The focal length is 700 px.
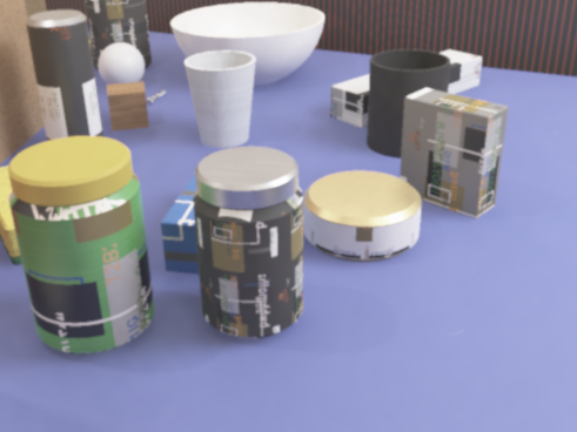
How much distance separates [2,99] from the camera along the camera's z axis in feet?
2.154

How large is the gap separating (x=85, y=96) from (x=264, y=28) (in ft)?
1.221

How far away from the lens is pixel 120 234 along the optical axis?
14.99 inches

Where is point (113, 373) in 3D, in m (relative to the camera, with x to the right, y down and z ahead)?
(-0.099, 0.089, 0.395)

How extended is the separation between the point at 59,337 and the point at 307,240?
199 millimetres

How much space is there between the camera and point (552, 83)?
83.8 centimetres

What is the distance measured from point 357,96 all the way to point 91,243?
40.7 cm

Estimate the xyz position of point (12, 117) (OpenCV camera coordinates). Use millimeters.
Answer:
(-271, -96, 676)

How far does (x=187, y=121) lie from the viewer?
75.1cm

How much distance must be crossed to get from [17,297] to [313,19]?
22.42 inches

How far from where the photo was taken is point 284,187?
0.381 metres

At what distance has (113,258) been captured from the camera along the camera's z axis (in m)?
0.383

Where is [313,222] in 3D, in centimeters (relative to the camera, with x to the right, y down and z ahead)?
(1.7, 0.5, 50.0)

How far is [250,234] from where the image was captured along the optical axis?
38.1 centimetres

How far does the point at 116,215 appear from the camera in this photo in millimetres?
375

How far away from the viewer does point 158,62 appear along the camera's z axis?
0.957 metres
